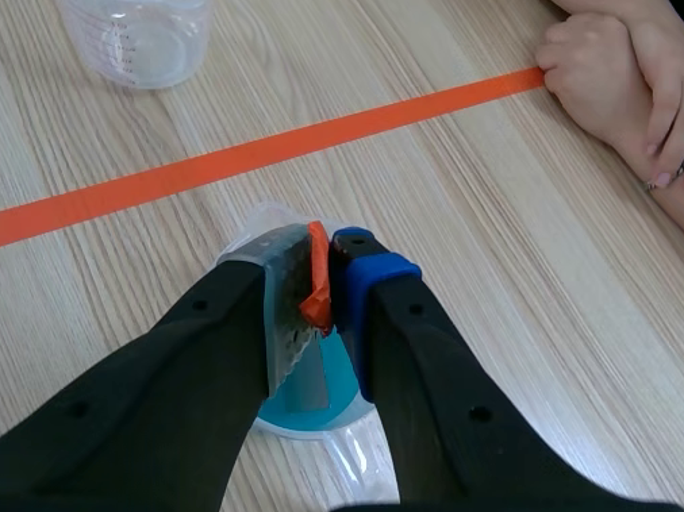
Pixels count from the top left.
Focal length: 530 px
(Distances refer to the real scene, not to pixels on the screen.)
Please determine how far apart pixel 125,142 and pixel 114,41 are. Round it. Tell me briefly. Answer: I'd say 6 cm.
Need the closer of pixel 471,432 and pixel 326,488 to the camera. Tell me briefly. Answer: That's pixel 471,432.
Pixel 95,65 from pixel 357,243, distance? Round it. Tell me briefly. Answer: Straight line: 28 cm.
